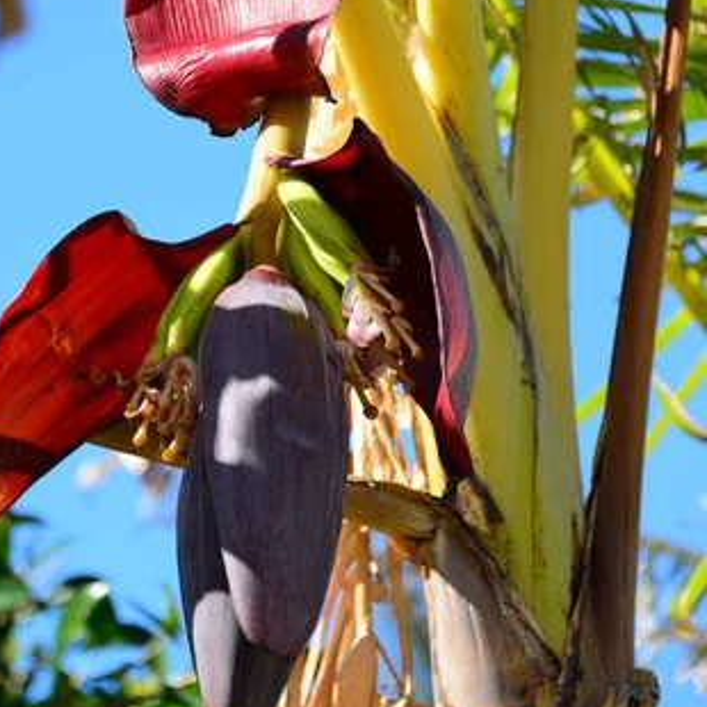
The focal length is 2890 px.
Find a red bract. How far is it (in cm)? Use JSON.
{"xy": [411, 279], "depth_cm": 154.9}
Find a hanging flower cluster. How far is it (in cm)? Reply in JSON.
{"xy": [213, 295], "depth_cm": 156.1}
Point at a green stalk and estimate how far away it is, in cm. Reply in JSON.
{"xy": [553, 140], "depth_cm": 202.0}
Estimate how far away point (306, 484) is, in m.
1.417
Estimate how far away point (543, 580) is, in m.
1.805
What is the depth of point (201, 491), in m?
1.443
